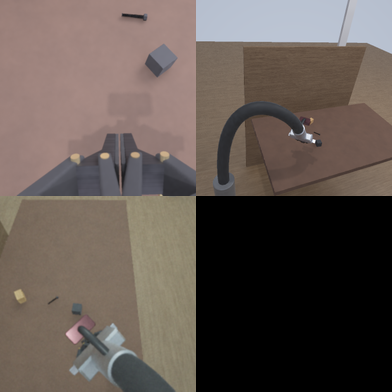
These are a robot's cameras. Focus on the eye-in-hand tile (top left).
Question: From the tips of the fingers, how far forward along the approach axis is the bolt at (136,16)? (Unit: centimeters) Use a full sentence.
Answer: Ignoring sideways offset, the bolt at (136,16) is ahead of the fingertips along the gripper's pointing direction by 19.4cm.

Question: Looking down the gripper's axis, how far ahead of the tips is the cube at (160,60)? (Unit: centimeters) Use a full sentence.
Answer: Projected onto the approach axis, the distance from the fingertips to the cube at (160,60) comes to 12.5cm.

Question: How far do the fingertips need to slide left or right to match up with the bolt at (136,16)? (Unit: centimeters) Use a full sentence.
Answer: Lining my fingers up with the bolt at (136,16) takes a sideways move of 3.1cm to the right.

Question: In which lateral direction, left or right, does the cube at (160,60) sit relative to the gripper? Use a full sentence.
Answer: The cube at (160,60) lies to the gripper's right.

